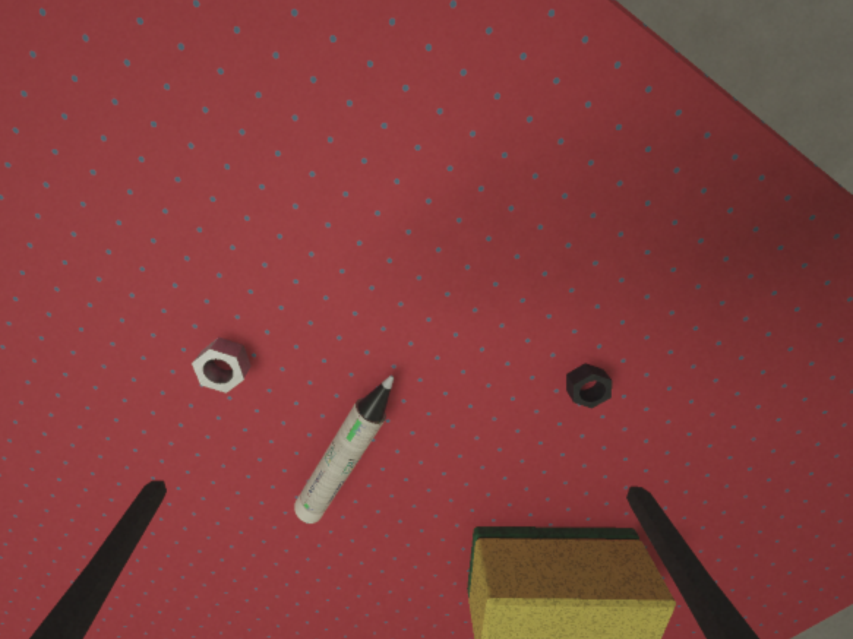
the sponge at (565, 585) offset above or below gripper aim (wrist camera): 13.1 cm down
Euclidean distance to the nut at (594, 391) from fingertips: 13.2 cm
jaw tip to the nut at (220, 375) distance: 12.1 cm
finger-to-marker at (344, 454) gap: 10.5 cm
